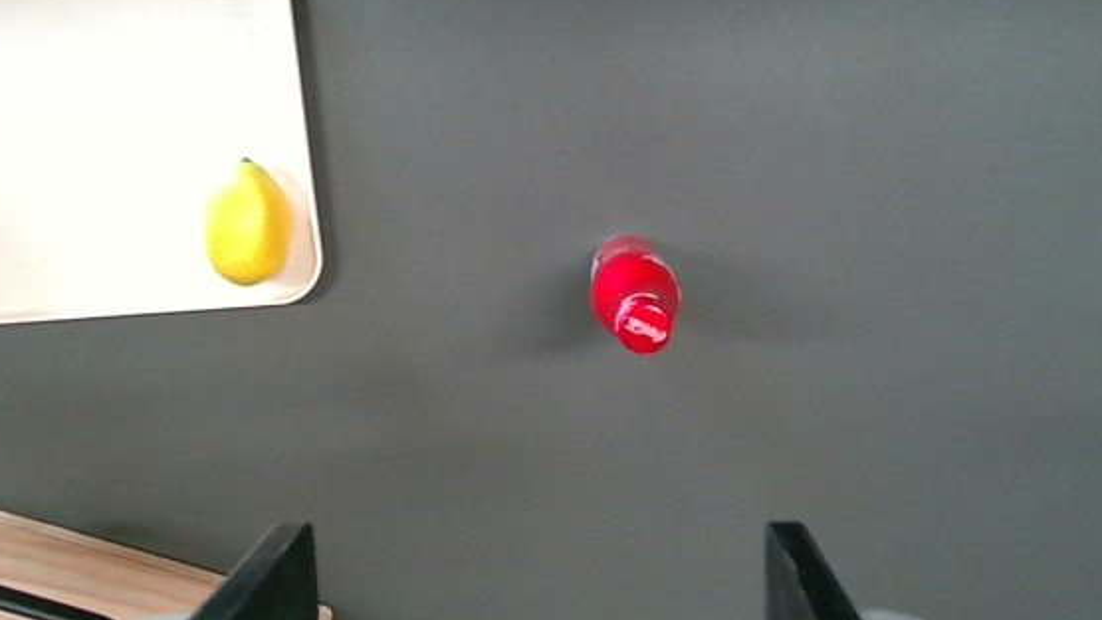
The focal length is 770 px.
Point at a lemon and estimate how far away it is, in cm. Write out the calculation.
Position in the image: (250, 214)
Opposite edges: (249, 161), (249, 284)
Apparent span = 284 − 161 = 123 px
Actual span ≈ 8.2 cm
Distance from the camera = focal length × actual span ÷ apparent span = 770 × 8.2 ÷ 123 = 51.3 cm
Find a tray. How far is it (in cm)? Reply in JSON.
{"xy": [119, 64], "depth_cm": 52.5}
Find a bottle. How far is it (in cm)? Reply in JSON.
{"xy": [635, 292], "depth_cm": 38.9}
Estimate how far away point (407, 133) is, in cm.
53.5
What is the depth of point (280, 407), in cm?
56.4
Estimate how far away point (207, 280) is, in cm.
54.7
